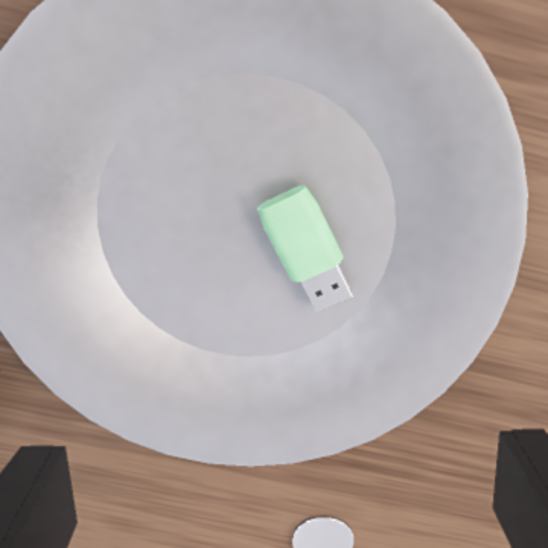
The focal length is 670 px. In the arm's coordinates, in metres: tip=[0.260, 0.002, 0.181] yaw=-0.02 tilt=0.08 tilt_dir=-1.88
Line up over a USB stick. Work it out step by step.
USB stick: at (306, 245)
Spot straight below the gripper: (284, 267)
Offset right in the image ≈ 0.006 m
Offset up in the image ≈ 0.009 m
Image right, in the arm's axes = (cos(yaw), sin(yaw)) = (cos(-0.02), sin(-0.02)) = (1.000, -0.020)
Image up, in the arm's axes = (-sin(yaw), cos(yaw)) = (0.020, 1.000)
Move = offset right · image right + offset up · image up = 0.006 · (1.000, -0.020) + 0.009 · (0.020, 1.000) = (0.006, 0.009) m
Goal = tip + move = (0.260, 0.002) + (0.006, 0.009) = (0.266, 0.011) m
Length of the move = √(0.006² + 0.009²) = 0.011 m
Lined up before the move (within 0.02 m)? 0.011 < 0.02, so yes
